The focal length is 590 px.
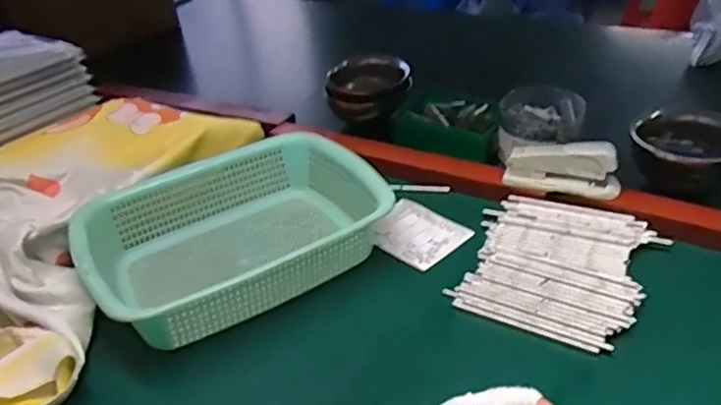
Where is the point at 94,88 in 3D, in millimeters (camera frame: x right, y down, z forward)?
(-438, -187, 978)

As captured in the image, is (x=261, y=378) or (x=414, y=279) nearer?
(x=261, y=378)

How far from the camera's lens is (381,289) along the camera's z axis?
60.1 cm

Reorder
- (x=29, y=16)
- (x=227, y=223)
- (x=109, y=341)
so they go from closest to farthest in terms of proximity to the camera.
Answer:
(x=109, y=341), (x=227, y=223), (x=29, y=16)

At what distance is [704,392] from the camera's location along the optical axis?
483 millimetres

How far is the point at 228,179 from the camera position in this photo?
709 mm

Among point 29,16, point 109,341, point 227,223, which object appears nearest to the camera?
point 109,341

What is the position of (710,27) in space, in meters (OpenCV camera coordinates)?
(0.566, -0.284, 0.960)

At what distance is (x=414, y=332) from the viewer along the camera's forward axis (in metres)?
0.553

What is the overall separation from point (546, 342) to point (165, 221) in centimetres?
43.2

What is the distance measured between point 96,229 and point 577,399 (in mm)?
487

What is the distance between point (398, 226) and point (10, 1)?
1.125m

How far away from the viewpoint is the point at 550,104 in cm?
75.2

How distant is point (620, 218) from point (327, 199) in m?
0.334

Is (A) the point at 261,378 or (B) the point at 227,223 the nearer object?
(A) the point at 261,378

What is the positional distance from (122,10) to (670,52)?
1130 millimetres

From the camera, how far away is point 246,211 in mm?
720

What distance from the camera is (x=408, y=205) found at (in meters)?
0.721

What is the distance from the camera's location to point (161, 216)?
679 millimetres

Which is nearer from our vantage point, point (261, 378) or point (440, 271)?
point (261, 378)

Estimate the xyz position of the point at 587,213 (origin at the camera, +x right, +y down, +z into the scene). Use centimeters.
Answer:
(25.1, 1.2, 65.4)

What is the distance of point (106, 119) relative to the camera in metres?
0.838

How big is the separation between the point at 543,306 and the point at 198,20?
142.5cm
